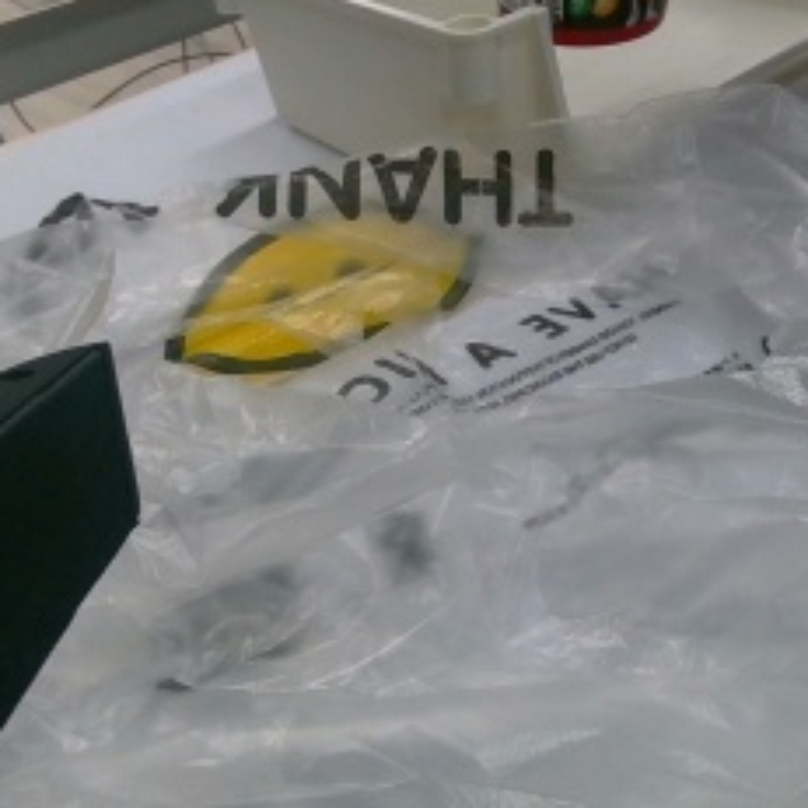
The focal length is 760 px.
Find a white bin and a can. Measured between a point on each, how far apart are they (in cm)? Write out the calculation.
White bin: at (397, 61), depth: about 27.8 cm
Can: at (617, 12), depth: about 26.9 cm
Offset across the image: about 8.0 cm
Depth offset = 27.8 - 26.9 = 0.9 cm
Distance = sqrt(offset across the image^2 + depth offset^2) = sqrt(8.0^2 + 0.9^2) = 8.1 cm
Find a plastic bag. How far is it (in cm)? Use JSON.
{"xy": [508, 582], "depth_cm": 18.5}
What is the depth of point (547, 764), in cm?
15.2
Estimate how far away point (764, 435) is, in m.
0.21
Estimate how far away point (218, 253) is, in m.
0.26
